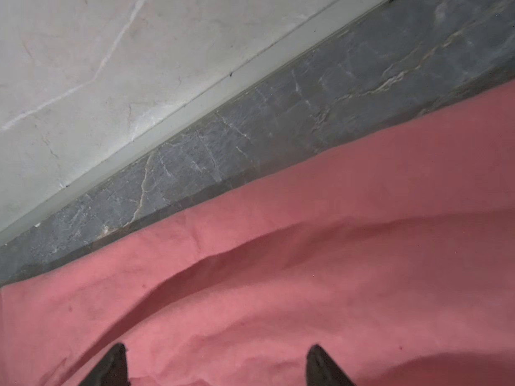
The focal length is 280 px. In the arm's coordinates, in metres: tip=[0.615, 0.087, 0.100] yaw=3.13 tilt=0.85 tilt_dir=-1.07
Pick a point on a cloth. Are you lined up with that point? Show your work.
Cloth: pixel (436, 251)
Where the gripper would land if lowered vertically: (277, 324)
Error right in the image ≈ 0.078 m
Error up in the image ≈ 0.034 m
Image right, in the arm's axes = (cos(yaw), sin(yaw)) = (cos(3.13), sin(3.13)) = (-1.000, 0.012)
Image up, in the arm's axes = (-sin(yaw), cos(yaw)) = (-0.012, -1.000)
Move = error right · image right + error up · image up = 0.078 · (-1.000, 0.012) + 0.034 · (-0.012, -1.000) = (-0.078, -0.033) m
Target = tip + move = (0.615, 0.087) + (-0.078, -0.033) = (0.537, 0.054) m
Distance to move = √((-0.078)² + (-0.033)²) = 0.085 m
Lined up (within 0.02 m)? 0.085 ≥ 0.02, so no
